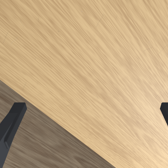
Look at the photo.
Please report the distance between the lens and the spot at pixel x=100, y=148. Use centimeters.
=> approximately 35.4 centimeters
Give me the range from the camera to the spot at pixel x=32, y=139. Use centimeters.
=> approximately 60.0 centimeters
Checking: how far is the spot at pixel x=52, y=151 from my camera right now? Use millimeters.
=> approximately 638 millimeters
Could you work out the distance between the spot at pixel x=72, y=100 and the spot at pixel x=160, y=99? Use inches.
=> approximately 5.7 inches
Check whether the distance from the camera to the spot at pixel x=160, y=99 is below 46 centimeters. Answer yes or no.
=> yes
